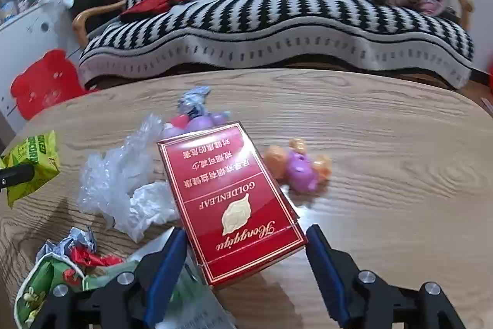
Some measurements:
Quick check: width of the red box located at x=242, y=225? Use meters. Best guess: 0.056 meters.
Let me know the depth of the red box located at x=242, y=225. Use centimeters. Estimated at 11.9 centimeters.
